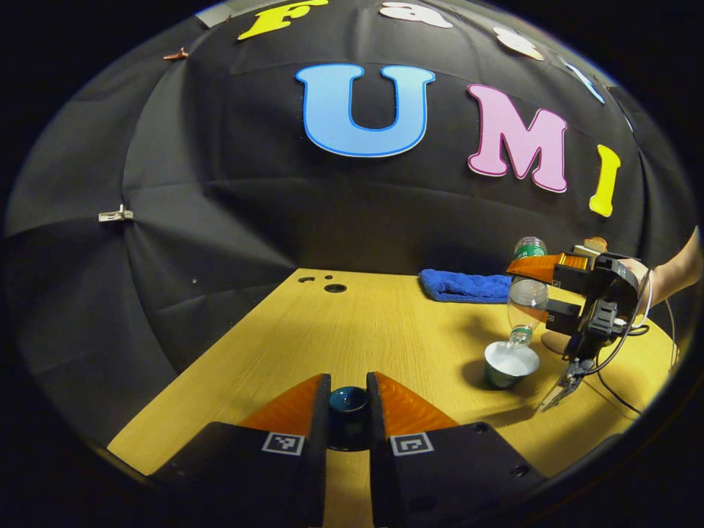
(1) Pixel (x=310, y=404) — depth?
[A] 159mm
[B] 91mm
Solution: B
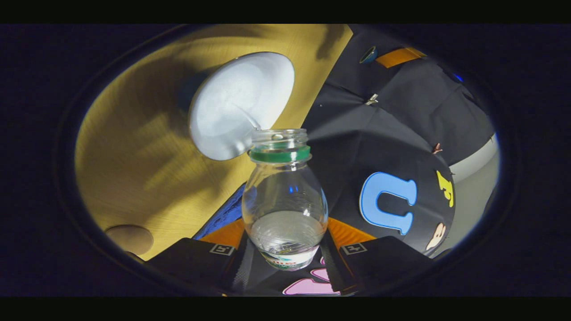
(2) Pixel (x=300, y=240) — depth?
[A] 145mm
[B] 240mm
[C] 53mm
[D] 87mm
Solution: D
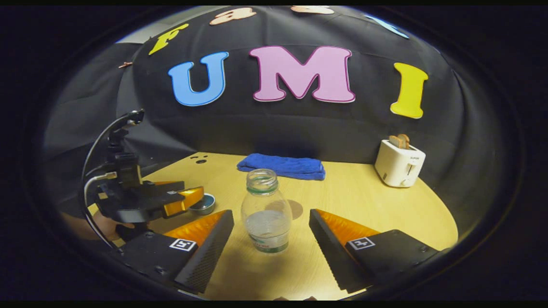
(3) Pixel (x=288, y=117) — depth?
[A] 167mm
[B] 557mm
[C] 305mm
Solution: B
